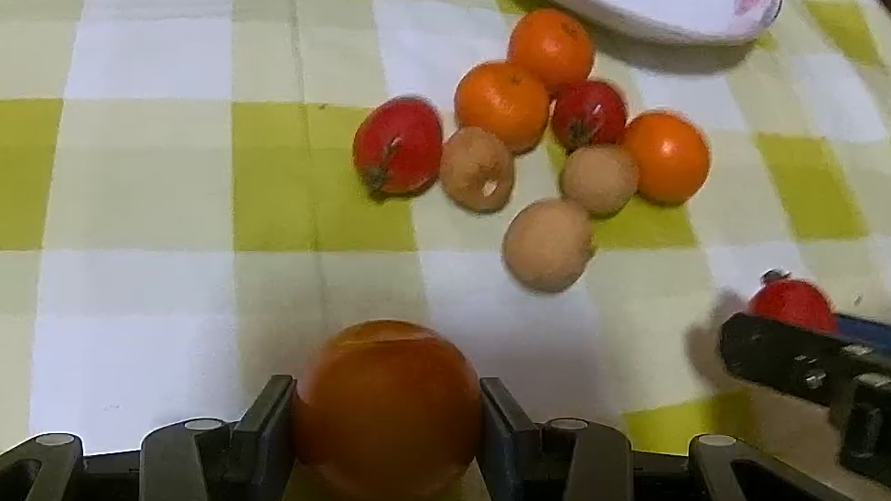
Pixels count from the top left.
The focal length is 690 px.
Working up from the photo's lower edge, would the small orange fruit near x=501, y=98 be met sooner than the big red tomato near x=384, y=412?
A. yes
B. no
B
Cutting a taut straight cable from the camera to each object, which object, the big red tomato near x=384, y=412 or the brown fruit near x=476, y=173, gets the longer cable?
A. the brown fruit
B. the big red tomato
A
If the two objects were actually the same size, which would look bigger in the image, the brown fruit near x=476, y=173 or the big red tomato near x=384, y=412?
A. the big red tomato
B. the brown fruit
A
